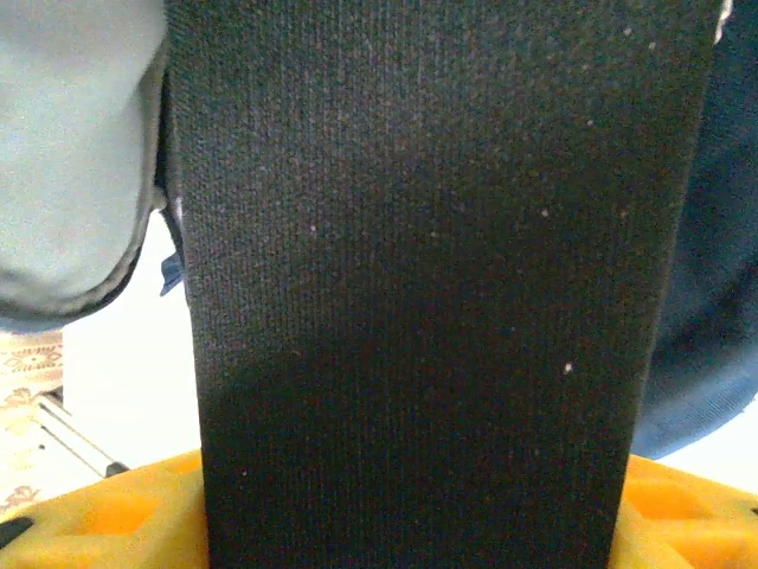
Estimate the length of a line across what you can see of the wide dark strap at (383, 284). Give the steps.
Real size ≈ 5.6 cm
Edge pixels: (186, 284), (663, 284)
Size in the image = 663 − 186 = 477 px
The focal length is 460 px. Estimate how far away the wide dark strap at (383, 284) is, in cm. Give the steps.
Depth = focal length × real size ÷ size in the image = 460 × 5.6 ÷ 477 = 5.4 cm
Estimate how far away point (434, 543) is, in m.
0.060
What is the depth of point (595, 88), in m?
0.048
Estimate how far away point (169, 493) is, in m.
0.069
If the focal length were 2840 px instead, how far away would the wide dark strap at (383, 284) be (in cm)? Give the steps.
Depth = focal length × real size ÷ size in the image = 2840 × 5.6 ÷ 477 = 33.3 cm
